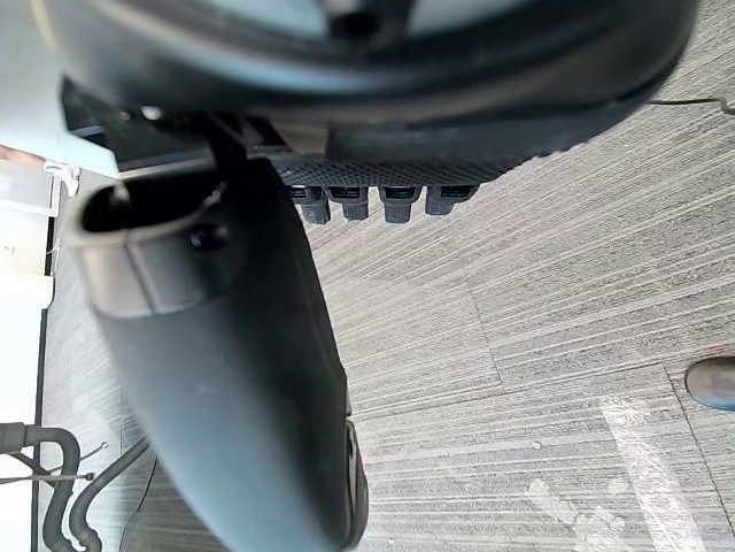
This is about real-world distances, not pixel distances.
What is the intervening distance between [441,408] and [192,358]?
0.712 meters

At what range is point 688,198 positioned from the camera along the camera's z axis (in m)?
0.488

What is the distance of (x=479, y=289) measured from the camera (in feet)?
2.188

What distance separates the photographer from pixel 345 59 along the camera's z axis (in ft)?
0.142

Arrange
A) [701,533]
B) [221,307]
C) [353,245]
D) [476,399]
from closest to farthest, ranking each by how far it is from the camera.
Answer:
1. [221,307]
2. [701,533]
3. [476,399]
4. [353,245]

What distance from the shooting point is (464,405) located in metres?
0.667

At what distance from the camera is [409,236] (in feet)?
2.559

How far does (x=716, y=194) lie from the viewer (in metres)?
0.470

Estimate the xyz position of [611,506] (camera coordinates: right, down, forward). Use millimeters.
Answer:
(361, 339, 514)

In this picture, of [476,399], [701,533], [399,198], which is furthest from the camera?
[476,399]

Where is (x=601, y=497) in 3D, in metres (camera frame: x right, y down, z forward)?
(0.350, 0.330, 0.523)

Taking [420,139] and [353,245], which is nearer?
[420,139]

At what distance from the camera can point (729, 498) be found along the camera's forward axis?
0.430 metres

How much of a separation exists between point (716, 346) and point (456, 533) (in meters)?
0.532

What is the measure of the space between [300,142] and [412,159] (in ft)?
0.077

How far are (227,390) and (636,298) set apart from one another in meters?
0.627

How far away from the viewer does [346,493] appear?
6.6 cm

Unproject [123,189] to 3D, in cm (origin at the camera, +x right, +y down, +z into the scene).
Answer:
(-3.8, -1.4, 5.2)

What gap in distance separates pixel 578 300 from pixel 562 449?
0.797ft

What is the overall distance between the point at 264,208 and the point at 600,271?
0.622 meters

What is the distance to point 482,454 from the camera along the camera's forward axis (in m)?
0.638

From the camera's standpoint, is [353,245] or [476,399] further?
[353,245]

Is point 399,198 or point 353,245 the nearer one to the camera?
point 399,198
